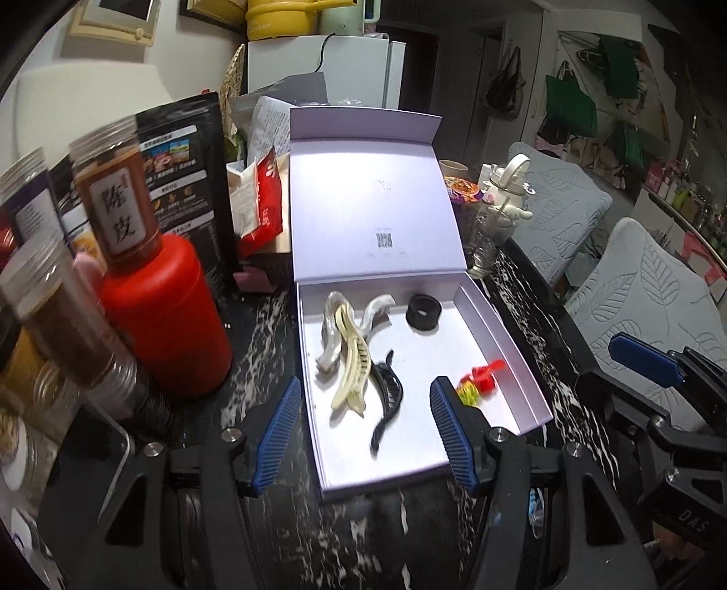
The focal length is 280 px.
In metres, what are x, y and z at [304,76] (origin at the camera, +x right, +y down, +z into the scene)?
(-0.101, -0.405, 0.358)

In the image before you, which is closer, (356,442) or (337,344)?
(356,442)

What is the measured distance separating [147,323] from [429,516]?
28.8 cm

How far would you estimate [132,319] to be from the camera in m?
0.160

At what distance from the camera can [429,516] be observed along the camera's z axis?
194mm

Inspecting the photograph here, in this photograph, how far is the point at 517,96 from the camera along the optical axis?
132.8 centimetres

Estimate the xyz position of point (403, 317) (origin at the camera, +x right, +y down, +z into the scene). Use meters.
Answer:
(0.054, 0.013, 0.359)

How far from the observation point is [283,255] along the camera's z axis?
1.087 feet

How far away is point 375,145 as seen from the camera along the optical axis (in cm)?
36.4

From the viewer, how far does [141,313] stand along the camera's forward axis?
0.532 ft

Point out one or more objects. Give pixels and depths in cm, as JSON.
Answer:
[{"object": "lilac gift box", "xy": [485, 325], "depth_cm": 31.9}]

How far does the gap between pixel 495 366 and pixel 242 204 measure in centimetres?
36.1

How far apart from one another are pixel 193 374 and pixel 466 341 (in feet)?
1.045

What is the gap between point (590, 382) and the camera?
0.314ft

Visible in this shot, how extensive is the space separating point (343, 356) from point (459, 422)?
9.08 inches

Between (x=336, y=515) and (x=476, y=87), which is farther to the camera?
(x=476, y=87)

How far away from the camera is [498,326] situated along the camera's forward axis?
0.971ft

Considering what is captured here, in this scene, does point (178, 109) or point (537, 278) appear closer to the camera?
point (178, 109)
